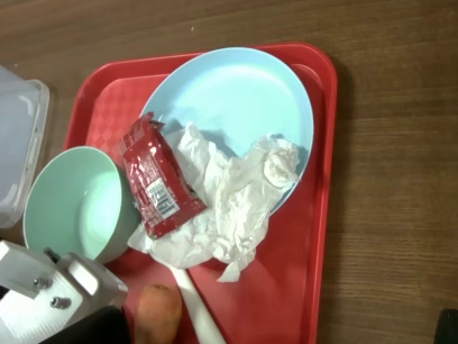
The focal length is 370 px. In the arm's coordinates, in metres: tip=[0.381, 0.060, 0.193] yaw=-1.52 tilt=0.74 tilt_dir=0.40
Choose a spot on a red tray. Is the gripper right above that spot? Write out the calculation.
Red tray: pixel (264, 306)
Going straight down, the gripper lands at: (356, 301)
Error right in the image ≈ -0.075 m
Error up in the image ≈ -0.005 m
Image right, in the arm's axes = (cos(yaw), sin(yaw)) = (cos(-1.52), sin(-1.52)) = (0.051, -0.999)
Image up, in the arm's axes = (-sin(yaw), cos(yaw)) = (0.999, 0.051)
Move = error right × image right + error up × image up = -0.075 × (0.051, -0.999) + (-0.005) × (0.999, 0.051) = (-0.009, 0.075) m
Goal = tip + move = (0.381, 0.060) + (-0.009, 0.075) = (0.372, 0.135) m
Distance to move = √((-0.009)² + 0.075²) = 0.076 m
Lined up (within 0.02 m)? 0.076 ≥ 0.02, so no
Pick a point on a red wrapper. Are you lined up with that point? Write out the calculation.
Red wrapper: pixel (168, 204)
Going straight down, the gripper lands at: (356, 301)
Error right in the image ≈ -0.150 m
Error up in the image ≈ 0.078 m
Image right, in the arm's axes = (cos(yaw), sin(yaw)) = (cos(-1.52), sin(-1.52)) = (0.051, -0.999)
Image up, in the arm's axes = (-sin(yaw), cos(yaw)) = (0.999, 0.051)
Move = error right × image right + error up × image up = -0.150 × (0.051, -0.999) + 0.078 × (0.999, 0.051) = (0.070, 0.154) m
Goal = tip + move = (0.381, 0.060) + (0.070, 0.154) = (0.451, 0.214) m
Distance to move = √(0.070² + 0.154²) = 0.169 m
Lined up (within 0.02 m)? 0.169 ≥ 0.02, so no
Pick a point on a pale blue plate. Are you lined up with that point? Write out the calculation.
Pale blue plate: pixel (234, 92)
Going straight down, the gripper lands at: (356, 301)
Error right in the image ≈ -0.109 m
Error up in the image ≈ 0.195 m
Image right, in the arm's axes = (cos(yaw), sin(yaw)) = (cos(-1.52), sin(-1.52)) = (0.051, -0.999)
Image up, in the arm's axes = (-sin(yaw), cos(yaw)) = (0.999, 0.051)
Move = error right × image right + error up × image up = -0.109 × (0.051, -0.999) + 0.195 × (0.999, 0.051) = (0.189, 0.119) m
Goal = tip + move = (0.381, 0.060) + (0.189, 0.119) = (0.570, 0.179) m
Distance to move = √(0.189² + 0.119²) = 0.223 m
Lined up (within 0.02 m)? 0.223 ≥ 0.02, so no
